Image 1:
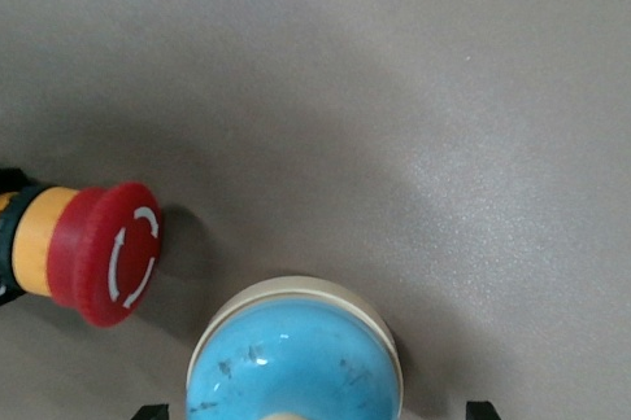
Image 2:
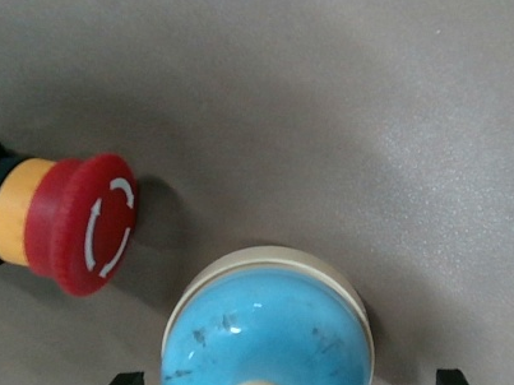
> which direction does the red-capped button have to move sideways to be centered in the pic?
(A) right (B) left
A
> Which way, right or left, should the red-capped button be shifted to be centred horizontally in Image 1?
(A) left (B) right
B
